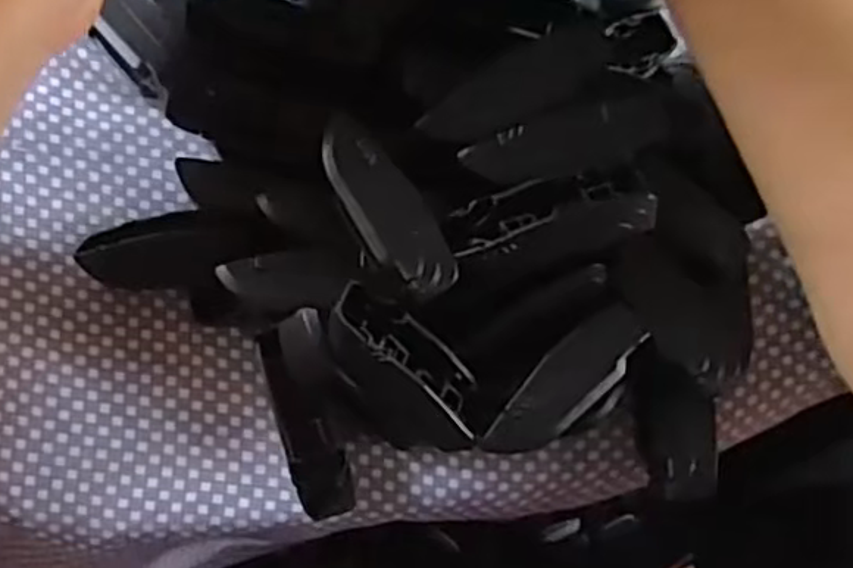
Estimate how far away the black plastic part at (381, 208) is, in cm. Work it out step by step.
Opposite edges: (335, 118), (435, 296)
True size ≈ 5.2 cm
Size in pixels = √((435 - 335)² + (296 - 118)²) = 204 px
Focal length ≈ 900 px
Depth = focal length × true size / size in pixels = 900 × 5.2 / 204 = 22.9 cm
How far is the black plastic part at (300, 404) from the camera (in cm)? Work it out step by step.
Opposite edges: (287, 318), (332, 519)
True size ≈ 5.8 cm
Size in pixels = √((332 - 287)² + (519 - 318)²) = 206 px
Depth = focal length × true size / size in pixels = 900 × 5.8 / 206 = 25.3 cm
